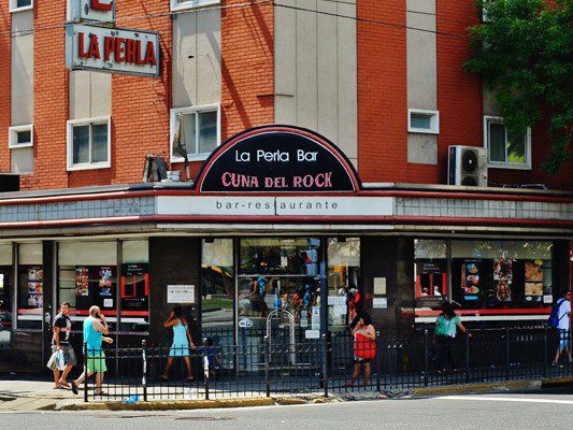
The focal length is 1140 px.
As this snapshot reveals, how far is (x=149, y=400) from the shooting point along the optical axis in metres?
21.2

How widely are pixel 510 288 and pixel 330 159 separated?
650 cm

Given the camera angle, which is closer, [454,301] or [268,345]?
[268,345]

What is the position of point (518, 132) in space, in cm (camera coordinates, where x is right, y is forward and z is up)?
(539, 2646, 191)

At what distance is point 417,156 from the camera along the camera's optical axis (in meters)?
25.9

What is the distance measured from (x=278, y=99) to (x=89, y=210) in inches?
190

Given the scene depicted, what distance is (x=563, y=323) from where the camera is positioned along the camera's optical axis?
26773 mm

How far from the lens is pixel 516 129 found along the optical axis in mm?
26320

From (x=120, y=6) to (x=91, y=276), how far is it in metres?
6.40

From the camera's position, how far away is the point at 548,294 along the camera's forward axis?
2826cm

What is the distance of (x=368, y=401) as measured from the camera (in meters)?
21.4

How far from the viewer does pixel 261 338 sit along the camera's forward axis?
999 inches

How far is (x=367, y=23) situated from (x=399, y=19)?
89cm

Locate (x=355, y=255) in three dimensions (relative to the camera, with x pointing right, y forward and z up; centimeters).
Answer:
(155, 2571, -91)

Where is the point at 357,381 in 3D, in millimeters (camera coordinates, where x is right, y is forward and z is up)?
(1436, 23051, -3362)

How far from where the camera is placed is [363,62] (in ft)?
83.0

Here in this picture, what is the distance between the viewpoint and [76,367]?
2633cm

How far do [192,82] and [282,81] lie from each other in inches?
90.8

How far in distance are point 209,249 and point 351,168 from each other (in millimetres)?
3809

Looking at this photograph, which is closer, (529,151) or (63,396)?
(63,396)
